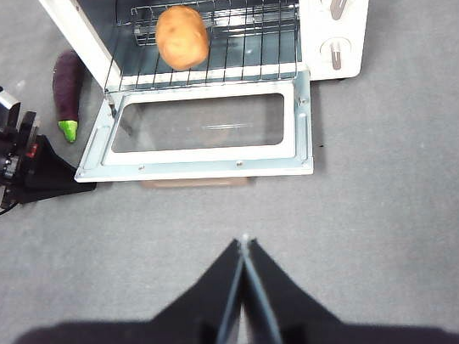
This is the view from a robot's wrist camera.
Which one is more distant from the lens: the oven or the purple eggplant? the purple eggplant
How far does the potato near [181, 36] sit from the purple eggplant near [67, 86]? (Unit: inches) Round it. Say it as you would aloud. nine inches
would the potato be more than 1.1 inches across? yes
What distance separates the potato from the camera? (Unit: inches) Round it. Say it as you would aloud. eighteen inches
